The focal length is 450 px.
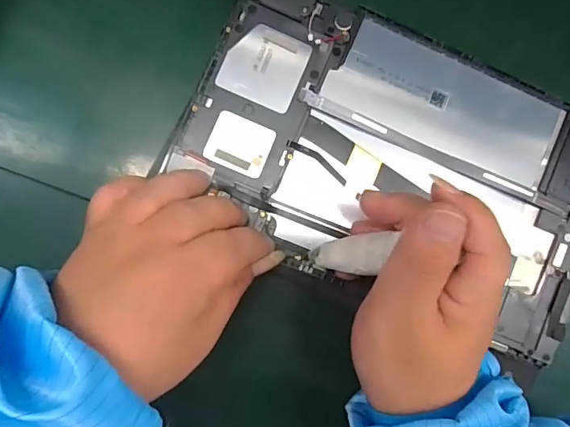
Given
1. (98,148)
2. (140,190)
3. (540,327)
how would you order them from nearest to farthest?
(140,190) → (540,327) → (98,148)

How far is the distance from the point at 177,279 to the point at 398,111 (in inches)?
5.86

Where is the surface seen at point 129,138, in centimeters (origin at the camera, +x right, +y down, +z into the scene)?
(-9.4, -4.6, 28.8)

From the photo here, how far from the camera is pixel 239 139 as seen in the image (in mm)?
249

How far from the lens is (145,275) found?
186 mm

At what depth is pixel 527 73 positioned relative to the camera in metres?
0.275

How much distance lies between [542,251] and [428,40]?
0.138 m

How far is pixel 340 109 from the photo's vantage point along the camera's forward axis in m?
0.246

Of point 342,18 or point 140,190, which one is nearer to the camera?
point 140,190

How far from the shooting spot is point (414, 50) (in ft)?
0.824

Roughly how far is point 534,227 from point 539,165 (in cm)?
3.7

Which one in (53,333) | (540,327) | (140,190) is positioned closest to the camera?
(53,333)

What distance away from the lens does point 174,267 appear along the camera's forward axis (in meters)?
0.189

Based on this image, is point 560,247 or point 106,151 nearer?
point 560,247

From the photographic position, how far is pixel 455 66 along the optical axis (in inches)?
9.82

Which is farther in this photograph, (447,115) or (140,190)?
(447,115)

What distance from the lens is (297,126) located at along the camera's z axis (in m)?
0.248

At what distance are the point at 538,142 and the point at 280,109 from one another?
0.150m

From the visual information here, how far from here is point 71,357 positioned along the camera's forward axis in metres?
0.159

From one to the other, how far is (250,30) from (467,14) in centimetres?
14.7

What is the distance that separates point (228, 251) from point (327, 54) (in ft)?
0.410

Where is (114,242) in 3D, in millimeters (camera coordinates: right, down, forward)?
(-71, 12, 196)

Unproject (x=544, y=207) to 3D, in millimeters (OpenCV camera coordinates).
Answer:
(149, -3, 244)
